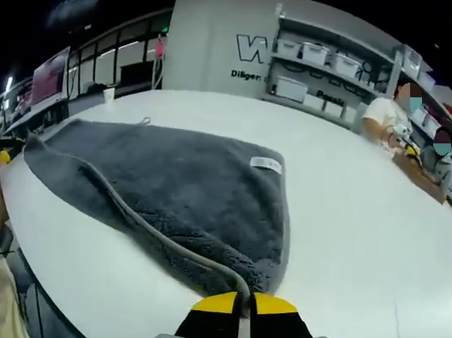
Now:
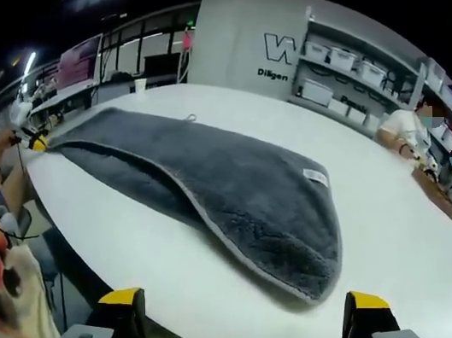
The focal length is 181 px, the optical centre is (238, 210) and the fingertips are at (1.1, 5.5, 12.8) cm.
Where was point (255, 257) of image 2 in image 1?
[165, 262]
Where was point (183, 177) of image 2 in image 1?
[114, 178]
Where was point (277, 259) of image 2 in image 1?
[186, 263]
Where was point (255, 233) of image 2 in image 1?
[163, 233]
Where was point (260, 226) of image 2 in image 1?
[167, 225]
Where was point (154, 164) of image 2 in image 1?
[92, 168]
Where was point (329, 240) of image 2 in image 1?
[271, 234]
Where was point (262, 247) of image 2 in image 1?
[169, 250]
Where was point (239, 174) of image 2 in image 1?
[175, 170]
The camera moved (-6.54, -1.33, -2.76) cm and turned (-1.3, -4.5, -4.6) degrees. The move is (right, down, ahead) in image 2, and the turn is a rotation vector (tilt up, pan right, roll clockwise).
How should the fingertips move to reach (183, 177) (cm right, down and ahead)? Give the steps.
Match in image 1: (114, 178)
Lens distortion: too large to triangulate
Depth by eye ≈ 23.2 cm
Right of the camera ≈ -7.3 cm
Down from the camera ≈ -4.5 cm
Offset = (right, down, depth) − fingertips = (-7.3, -4.5, 23.2) − (1.1, 5.5, 12.8) = (-8.4, -10.0, 10.4) cm
Would the fingertips close on that exact spot? no
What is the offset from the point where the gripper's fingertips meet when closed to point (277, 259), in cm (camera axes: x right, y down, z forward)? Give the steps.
Match in image 1: (186, 263)
Lens distortion: small
Without the rotation = (186, 263) rotated by (1.3, 4.5, 4.6) degrees = (198, 254)
Parallax in x = 198 − 277 = -79 px
Pixels from centre = 198 − 238 = -40 px
Depth = (focal length × move right − pixels from centre × move ahead) ÷ parallax = (181 × (-6.54) − (-40) × (-2.76)) ÷ (-79) = (-1183.74 − 110.4) ÷ (-79) = -1294.14 ÷ (-79) = 16.4 cm
Right of the camera ≈ 3.7 cm
Down from the camera ≈ 4.7 cm
Offset = (right, down, depth) − fingertips = (3.7, 4.7, 16.4) − (1.1, 5.5, 12.8) = (2.6, -0.8, 3.6) cm
Would the fingertips close on that exact spot? no
